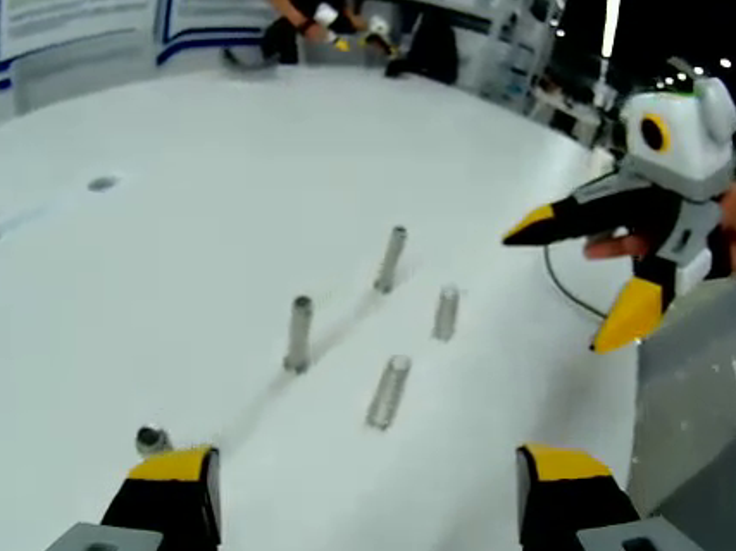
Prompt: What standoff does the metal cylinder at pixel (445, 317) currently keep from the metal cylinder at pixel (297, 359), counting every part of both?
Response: 102 millimetres

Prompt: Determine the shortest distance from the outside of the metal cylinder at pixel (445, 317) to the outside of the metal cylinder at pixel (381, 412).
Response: 39 millimetres

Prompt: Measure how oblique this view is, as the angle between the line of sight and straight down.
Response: 52 degrees

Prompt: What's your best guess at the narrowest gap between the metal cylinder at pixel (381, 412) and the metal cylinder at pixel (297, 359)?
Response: 46 millimetres

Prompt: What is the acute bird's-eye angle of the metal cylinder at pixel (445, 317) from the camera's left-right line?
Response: 76 degrees

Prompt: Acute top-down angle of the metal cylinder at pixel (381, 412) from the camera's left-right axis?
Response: 72 degrees

